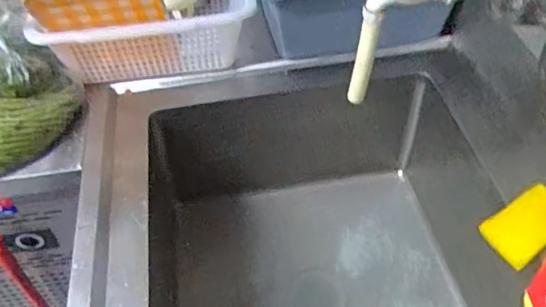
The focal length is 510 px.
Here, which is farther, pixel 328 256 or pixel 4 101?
pixel 328 256

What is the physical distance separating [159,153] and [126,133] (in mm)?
98

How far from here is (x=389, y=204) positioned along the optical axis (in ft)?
3.44

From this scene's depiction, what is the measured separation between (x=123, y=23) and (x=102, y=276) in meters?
0.40

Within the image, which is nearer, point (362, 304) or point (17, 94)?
point (17, 94)

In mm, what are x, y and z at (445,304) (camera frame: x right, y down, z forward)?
(300, 262, 921)

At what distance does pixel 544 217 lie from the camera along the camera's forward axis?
67.5 cm

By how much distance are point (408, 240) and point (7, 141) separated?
72.6 cm

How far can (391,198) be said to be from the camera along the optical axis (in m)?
1.06

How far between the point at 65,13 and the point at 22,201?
0.33 meters

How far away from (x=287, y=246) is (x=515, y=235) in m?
0.43

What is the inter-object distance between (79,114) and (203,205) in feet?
0.99

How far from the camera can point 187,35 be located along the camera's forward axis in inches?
32.28

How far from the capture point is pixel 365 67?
0.56m

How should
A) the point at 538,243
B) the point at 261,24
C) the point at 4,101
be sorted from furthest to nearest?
the point at 261,24, the point at 4,101, the point at 538,243

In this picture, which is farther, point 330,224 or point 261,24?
point 330,224

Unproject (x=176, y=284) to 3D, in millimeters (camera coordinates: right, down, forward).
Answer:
(-185, 251, 981)

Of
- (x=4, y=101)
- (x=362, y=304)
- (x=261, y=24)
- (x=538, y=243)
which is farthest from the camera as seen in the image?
(x=362, y=304)

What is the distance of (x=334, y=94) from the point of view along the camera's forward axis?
37.43 inches

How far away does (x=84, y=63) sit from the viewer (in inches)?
34.12

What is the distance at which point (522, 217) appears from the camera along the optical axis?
682 mm

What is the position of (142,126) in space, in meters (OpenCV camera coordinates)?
(-0.231, -0.047, 0.887)

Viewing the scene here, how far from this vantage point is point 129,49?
850 millimetres
